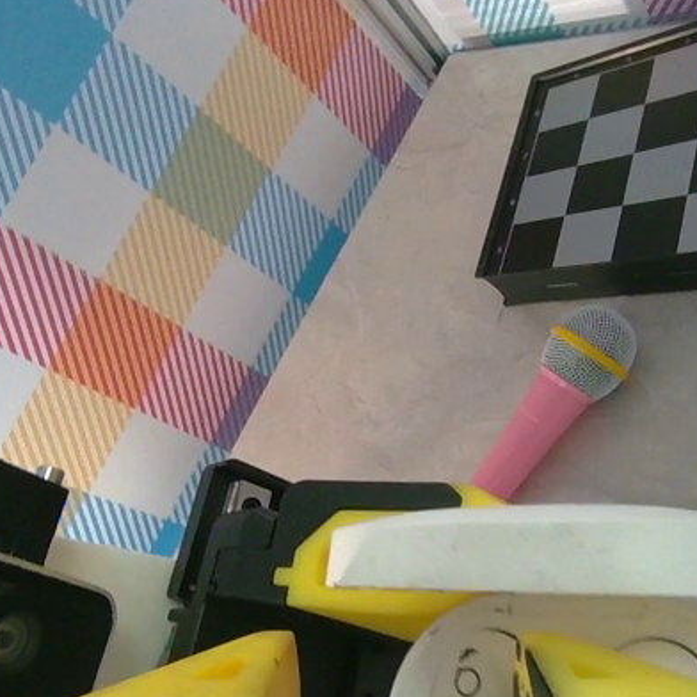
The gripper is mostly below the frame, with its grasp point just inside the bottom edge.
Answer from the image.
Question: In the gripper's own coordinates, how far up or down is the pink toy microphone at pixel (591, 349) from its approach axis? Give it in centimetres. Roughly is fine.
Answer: Down: 8 centimetres.

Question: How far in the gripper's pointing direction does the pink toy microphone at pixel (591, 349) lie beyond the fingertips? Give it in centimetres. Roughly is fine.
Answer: 30 centimetres.

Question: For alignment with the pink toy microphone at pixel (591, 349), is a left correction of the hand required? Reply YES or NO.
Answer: NO.

